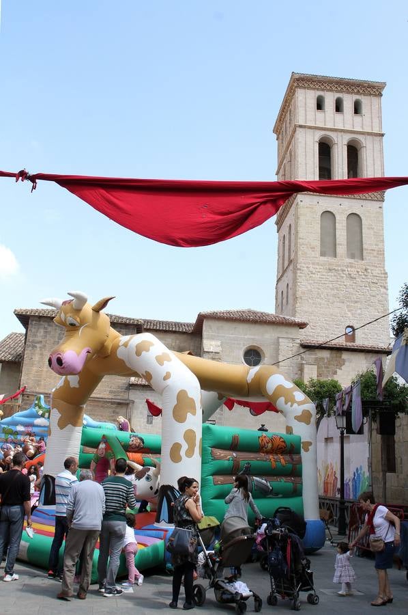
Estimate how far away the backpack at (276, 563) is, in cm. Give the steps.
Opposite edges: (276, 547), (278, 579)
True size ≈ 38.5 cm
Size in pixels = sqrt((278 - 276)^2 + (579 - 547)^2) = 32 px
Focal length ≈ 580 px
Depth = focal length * true size / size in pixels = 580 * 38.5 / 32 = 697.8 cm
